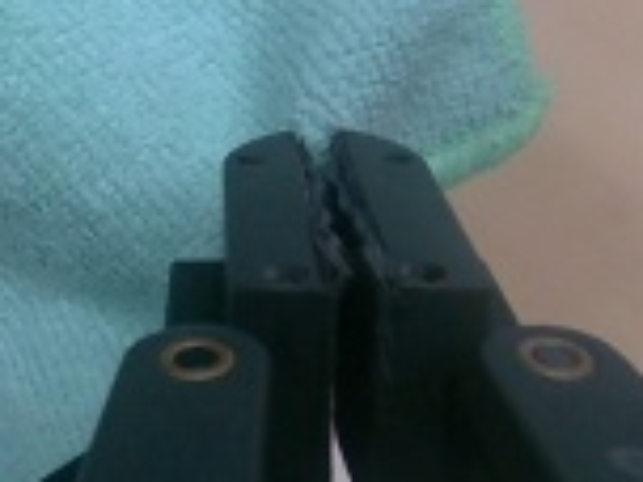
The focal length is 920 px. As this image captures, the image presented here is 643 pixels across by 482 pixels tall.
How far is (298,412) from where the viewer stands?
0.082 meters

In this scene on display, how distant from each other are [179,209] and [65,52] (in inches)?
1.31

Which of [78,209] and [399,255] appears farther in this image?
[78,209]

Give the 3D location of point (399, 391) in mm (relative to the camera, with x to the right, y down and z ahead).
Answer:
(6, 13, 81)

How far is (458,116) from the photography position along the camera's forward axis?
0.492ft

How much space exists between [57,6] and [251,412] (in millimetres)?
104

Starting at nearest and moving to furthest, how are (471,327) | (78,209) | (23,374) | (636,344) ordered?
(471,327) < (78,209) < (23,374) < (636,344)

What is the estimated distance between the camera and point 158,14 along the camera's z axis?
0.487 feet

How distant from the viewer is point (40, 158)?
0.140m

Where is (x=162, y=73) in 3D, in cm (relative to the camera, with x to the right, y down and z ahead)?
(-2.6, -2.7, 14.4)

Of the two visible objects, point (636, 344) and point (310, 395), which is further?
point (636, 344)

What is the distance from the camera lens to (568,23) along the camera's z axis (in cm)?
32.3

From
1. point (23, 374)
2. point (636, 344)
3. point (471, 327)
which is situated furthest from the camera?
point (636, 344)

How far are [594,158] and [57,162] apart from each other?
200mm

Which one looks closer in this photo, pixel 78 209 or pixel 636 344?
pixel 78 209

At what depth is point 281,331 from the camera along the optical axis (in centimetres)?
8.0

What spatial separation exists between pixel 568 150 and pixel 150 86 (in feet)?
0.605

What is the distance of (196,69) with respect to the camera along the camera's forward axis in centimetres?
14.4

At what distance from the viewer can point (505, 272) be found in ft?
0.888

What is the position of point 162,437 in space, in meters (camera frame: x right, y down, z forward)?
(-0.011, 0.013, 0.063)

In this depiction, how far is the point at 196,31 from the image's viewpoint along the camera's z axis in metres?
0.147

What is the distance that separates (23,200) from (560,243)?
0.178 meters

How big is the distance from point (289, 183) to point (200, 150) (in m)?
0.042
